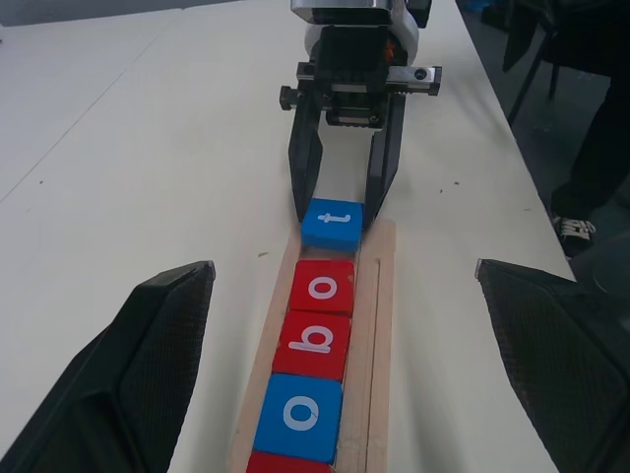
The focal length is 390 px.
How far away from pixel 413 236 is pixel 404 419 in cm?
10.6

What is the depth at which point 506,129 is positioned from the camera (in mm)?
293

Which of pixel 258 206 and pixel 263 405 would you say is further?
pixel 258 206

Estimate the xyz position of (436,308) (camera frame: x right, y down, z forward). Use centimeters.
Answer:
(6.2, 3.6, 19.7)

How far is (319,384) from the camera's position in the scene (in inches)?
5.98

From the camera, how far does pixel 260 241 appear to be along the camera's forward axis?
9.42 inches

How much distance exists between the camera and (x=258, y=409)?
0.162m

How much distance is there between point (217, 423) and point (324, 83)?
18.0cm

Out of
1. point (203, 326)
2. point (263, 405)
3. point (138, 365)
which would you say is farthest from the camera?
point (263, 405)

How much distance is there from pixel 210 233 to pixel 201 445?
0.417 feet

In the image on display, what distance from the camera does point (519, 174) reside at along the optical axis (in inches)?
10.16

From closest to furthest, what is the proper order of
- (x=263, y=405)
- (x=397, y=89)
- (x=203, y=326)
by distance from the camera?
1. (x=203, y=326)
2. (x=263, y=405)
3. (x=397, y=89)

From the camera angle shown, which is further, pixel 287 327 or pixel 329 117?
pixel 329 117

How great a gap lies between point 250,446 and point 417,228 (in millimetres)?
150

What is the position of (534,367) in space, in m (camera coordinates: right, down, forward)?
(0.045, 0.026, 0.079)

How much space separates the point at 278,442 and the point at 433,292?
0.110m

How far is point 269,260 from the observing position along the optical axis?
0.748 ft

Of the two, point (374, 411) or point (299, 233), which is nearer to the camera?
point (374, 411)

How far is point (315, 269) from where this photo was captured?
0.196 m

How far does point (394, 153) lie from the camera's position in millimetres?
217

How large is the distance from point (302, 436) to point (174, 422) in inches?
3.08

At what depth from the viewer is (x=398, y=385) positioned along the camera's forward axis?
0.564 ft

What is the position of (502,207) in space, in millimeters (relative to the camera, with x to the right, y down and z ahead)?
(117, -20, 242)
